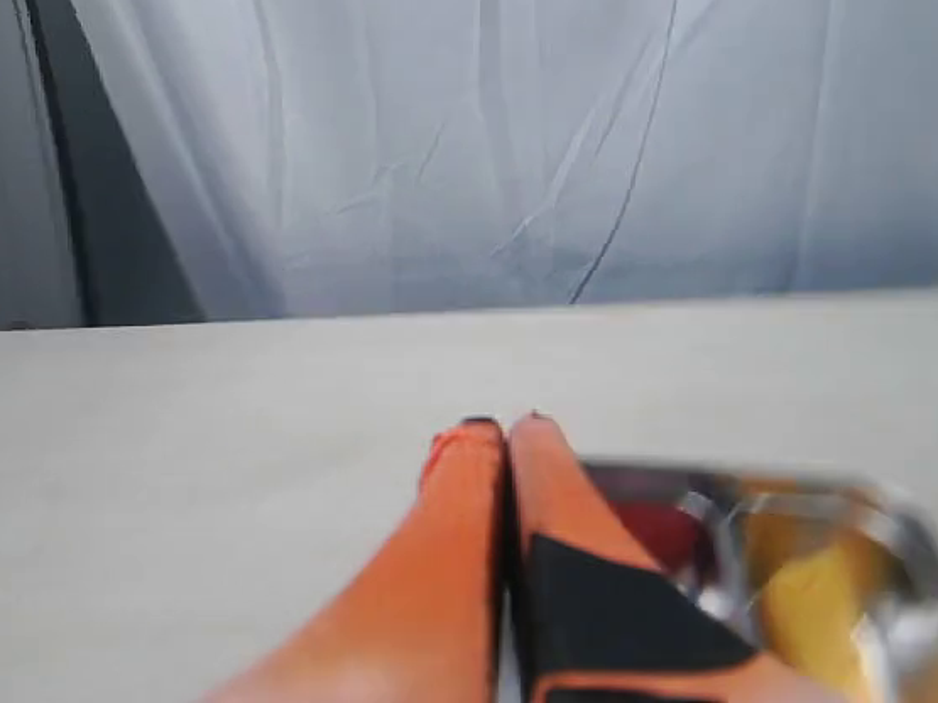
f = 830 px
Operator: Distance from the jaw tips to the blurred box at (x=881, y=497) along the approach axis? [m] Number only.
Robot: 0.236
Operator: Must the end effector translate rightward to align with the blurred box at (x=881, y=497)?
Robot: Yep
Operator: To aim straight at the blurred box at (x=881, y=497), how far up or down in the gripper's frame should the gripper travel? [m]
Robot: down: 0.175
